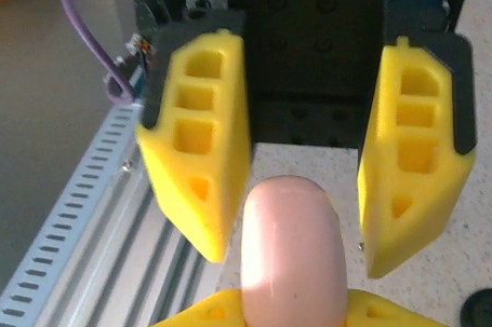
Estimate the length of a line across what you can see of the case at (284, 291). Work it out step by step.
Actual span ≈ 2.0 cm
Edges: (241, 296), (347, 286)
Span in the image = √((347 − 241)² + (296 − 286)²) = 106 px
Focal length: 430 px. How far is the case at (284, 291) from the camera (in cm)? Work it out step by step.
Distance = focal length × actual span / span in the image = 430 × 2.0 / 106 = 8.1 cm
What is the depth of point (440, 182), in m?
0.11
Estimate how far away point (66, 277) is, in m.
0.34
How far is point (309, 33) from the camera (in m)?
0.14
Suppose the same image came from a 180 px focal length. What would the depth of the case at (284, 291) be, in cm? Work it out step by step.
Distance = focal length × actual span / span in the image = 180 × 2.0 / 106 = 3.4 cm
